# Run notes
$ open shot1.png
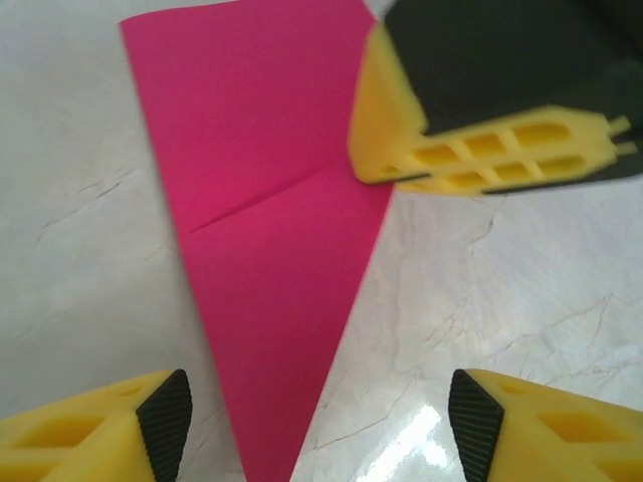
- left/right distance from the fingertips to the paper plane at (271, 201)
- 0.7 in to the left.
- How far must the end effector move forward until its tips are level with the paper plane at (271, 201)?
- 2.8 in.
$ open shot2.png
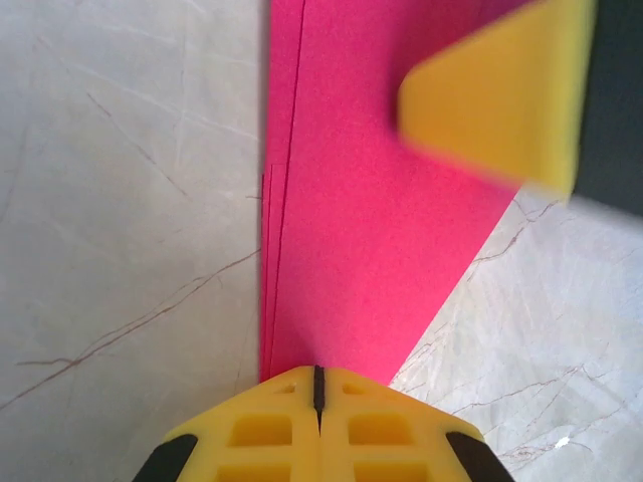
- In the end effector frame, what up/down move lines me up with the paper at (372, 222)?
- 1.4 in up.
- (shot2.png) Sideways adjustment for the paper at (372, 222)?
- 0.5 in to the right.
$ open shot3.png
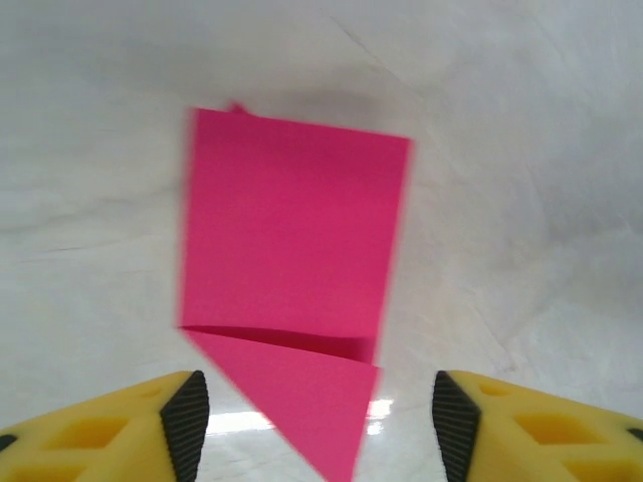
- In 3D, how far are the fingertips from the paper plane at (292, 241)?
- 3.9 in.
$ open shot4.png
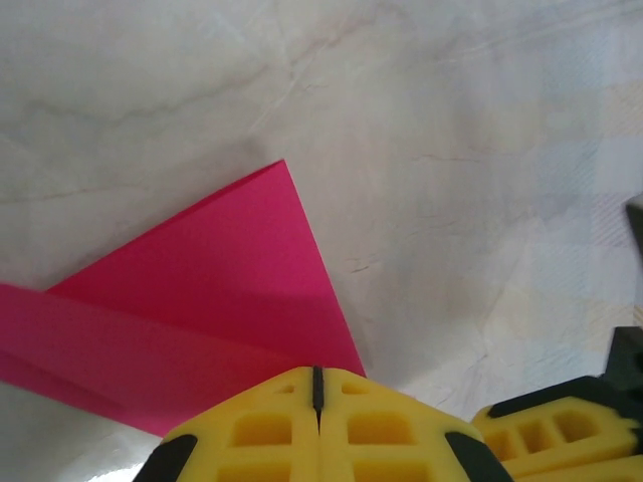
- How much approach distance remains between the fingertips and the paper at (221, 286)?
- 1.0 in.
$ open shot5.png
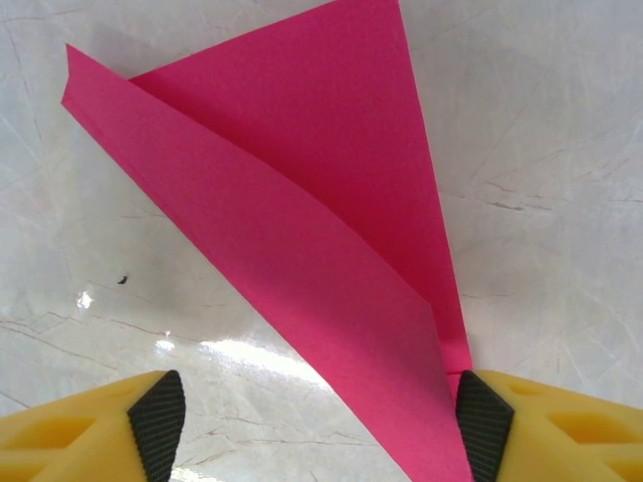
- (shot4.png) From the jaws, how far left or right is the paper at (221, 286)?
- 1.1 in to the left.
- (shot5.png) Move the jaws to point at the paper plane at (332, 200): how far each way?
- 0.1 in to the right; 1.5 in up.
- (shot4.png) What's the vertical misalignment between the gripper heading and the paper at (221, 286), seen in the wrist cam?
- 0.5 in up.
